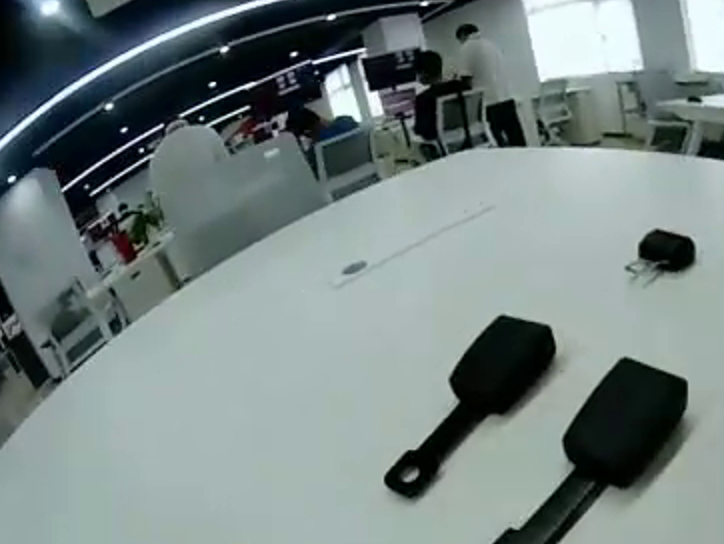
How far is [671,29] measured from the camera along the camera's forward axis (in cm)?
284.3

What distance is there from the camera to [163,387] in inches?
19.61

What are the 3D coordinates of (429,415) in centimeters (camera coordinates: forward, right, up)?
(27.9, 4.5, -9.9)

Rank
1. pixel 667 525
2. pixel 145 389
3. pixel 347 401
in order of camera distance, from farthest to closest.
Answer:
1. pixel 145 389
2. pixel 347 401
3. pixel 667 525

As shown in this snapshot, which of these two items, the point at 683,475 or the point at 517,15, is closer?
the point at 683,475

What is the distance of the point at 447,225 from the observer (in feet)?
1.952

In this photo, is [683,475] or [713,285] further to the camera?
[713,285]

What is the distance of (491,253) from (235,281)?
0.472 metres

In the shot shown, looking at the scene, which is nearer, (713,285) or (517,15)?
(713,285)

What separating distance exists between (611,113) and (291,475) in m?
4.621

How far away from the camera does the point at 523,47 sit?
4468 millimetres

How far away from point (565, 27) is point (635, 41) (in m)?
0.892

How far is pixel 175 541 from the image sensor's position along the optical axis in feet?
0.856

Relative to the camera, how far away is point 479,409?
10.20 inches

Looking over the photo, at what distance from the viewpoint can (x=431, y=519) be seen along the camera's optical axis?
205mm

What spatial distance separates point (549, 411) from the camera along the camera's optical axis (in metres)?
0.239

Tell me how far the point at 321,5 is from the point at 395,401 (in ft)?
17.944

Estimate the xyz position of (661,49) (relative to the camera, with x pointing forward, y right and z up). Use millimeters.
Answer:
(3031, 2656, 2417)

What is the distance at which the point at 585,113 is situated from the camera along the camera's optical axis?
3.845 metres

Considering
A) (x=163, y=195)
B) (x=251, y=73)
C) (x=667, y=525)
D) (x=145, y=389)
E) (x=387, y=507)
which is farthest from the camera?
(x=251, y=73)

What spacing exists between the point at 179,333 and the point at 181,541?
0.428 meters

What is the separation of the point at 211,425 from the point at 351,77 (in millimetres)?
5961

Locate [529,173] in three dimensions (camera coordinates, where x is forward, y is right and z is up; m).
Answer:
(0.720, 0.292, 0.190)
